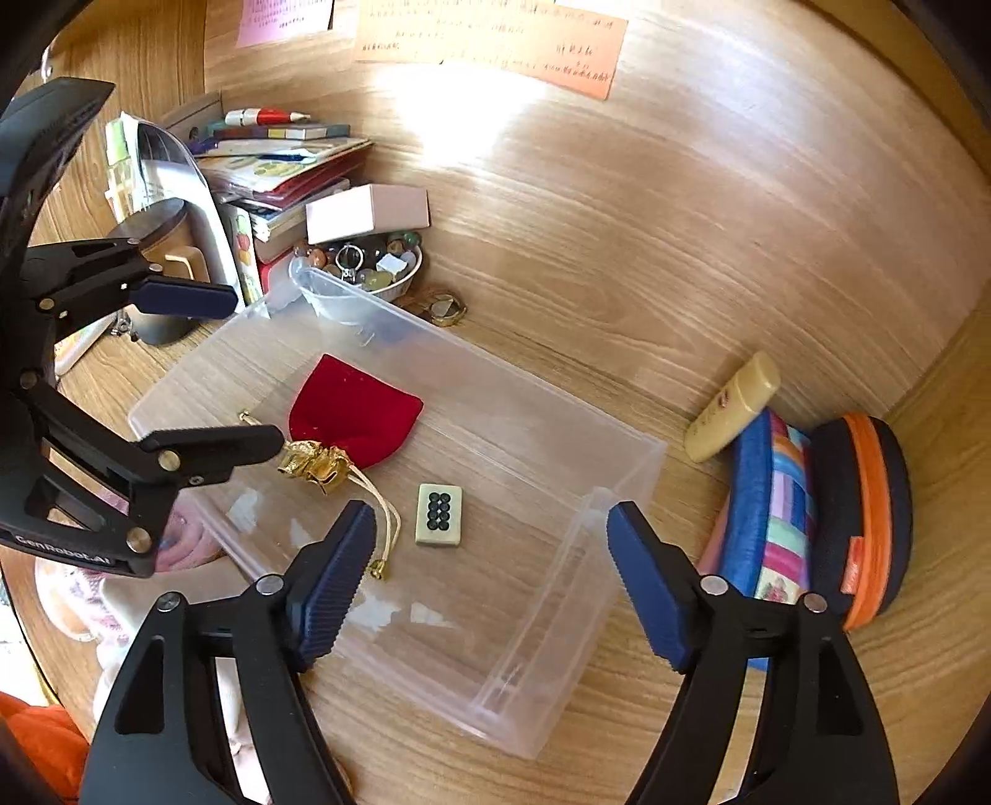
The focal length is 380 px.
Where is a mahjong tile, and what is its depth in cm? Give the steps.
Position in the image: (439, 514)
Edge pixels: (416, 514), (461, 516)
Apparent size = √((461 − 416)² + (516 − 514)²) = 45 px
Actual size ≈ 2.5 cm
Distance from the camera = focal length × actual size / apparent size = 380 × 2.5 / 45 = 21.1 cm
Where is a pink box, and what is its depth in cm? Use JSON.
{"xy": [368, 214], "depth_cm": 22.6}
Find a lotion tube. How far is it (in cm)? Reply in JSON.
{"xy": [734, 406], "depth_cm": 23.0}
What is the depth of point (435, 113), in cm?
22.0
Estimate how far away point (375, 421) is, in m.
0.23
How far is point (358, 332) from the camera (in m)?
0.26
